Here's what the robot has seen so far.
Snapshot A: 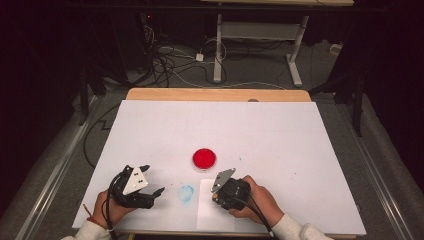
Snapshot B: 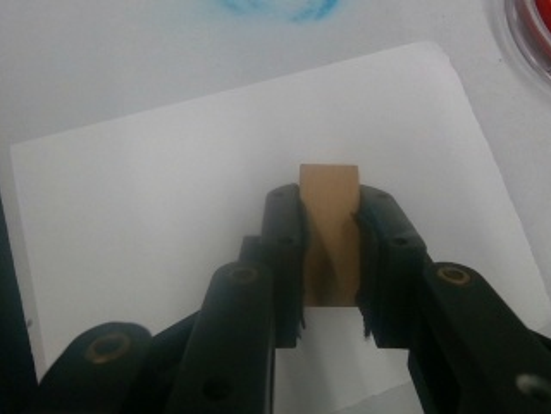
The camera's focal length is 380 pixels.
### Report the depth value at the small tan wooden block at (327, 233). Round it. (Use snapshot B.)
About 4 inches from the camera.

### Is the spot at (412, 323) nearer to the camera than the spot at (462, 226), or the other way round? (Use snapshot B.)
The spot at (412, 323) is in front.

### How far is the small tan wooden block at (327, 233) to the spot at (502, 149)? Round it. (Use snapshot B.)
It's about 3 inches.

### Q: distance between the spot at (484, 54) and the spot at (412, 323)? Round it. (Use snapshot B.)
Around 4 inches.

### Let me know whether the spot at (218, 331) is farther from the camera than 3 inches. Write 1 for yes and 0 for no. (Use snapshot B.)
0

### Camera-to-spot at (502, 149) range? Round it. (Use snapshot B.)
5 inches.

